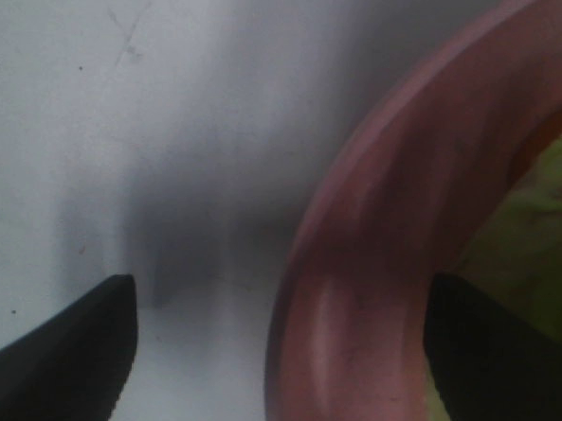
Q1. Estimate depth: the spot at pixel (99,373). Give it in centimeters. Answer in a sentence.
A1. The distance from the camera to the spot at pixel (99,373) is 10 cm.

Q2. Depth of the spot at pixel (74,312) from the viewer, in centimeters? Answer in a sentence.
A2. From where the picture was taken, the spot at pixel (74,312) is about 10 cm away.

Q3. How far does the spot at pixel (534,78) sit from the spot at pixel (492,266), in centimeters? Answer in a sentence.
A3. The Euclidean distance from the spot at pixel (492,266) to the spot at pixel (534,78) measures 5 cm.

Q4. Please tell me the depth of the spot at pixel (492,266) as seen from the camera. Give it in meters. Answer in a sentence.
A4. In this image, the depth of the spot at pixel (492,266) is roughly 0.12 m.

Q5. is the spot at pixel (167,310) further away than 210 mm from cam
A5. No

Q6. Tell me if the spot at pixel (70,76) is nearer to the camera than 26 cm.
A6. Yes

